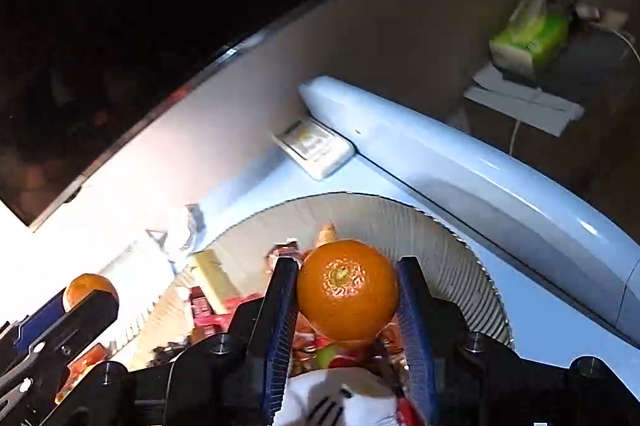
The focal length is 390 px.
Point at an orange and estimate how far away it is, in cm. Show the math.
Position in the image: (346, 284)
Edges: (308, 255), (386, 325)
Size in pixels = √((386 − 308)² + (325 − 255)²) = 105 px
Actual size ≈ 3.1 cm
Distance = focal length × actual size ÷ size in pixels = 390 × 3.1 ÷ 105 = 11.5 cm
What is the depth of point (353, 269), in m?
0.108
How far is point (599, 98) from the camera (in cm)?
55.3
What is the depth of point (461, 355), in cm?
7.3
